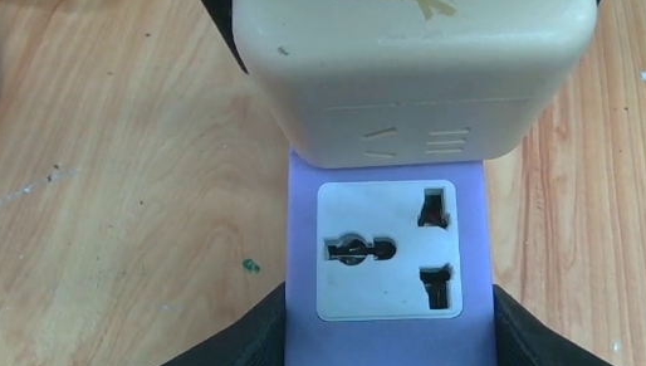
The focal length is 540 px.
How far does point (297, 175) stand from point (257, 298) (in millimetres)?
51

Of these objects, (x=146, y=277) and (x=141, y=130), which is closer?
(x=146, y=277)

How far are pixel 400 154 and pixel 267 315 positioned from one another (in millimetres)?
45

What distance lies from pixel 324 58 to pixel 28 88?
0.555 feet

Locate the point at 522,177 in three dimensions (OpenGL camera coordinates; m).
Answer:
(0.069, 0.002, -0.182)

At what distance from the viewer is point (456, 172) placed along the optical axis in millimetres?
131

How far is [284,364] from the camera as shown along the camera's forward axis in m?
0.122

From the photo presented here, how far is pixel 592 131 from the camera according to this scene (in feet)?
0.623

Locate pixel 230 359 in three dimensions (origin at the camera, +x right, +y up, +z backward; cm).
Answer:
(-1.5, -3.0, -9.3)

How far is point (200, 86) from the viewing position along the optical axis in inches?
8.23

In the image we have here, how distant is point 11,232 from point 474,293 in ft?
0.484

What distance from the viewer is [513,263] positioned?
0.550 ft

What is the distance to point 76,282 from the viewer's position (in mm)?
175

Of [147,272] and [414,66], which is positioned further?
[147,272]

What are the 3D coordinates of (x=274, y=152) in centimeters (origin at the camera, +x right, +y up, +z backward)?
(-1.6, 1.0, -19.3)

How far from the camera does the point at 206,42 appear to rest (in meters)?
0.219

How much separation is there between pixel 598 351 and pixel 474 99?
0.347ft

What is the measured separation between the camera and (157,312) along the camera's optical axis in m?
0.168

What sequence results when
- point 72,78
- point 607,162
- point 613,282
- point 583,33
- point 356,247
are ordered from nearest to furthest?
1. point 583,33
2. point 356,247
3. point 613,282
4. point 607,162
5. point 72,78

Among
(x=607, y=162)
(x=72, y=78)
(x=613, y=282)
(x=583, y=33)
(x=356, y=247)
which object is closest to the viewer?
(x=583, y=33)

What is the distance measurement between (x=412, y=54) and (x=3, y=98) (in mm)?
182

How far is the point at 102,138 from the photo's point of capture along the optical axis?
0.200m

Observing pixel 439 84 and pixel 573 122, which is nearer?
pixel 439 84
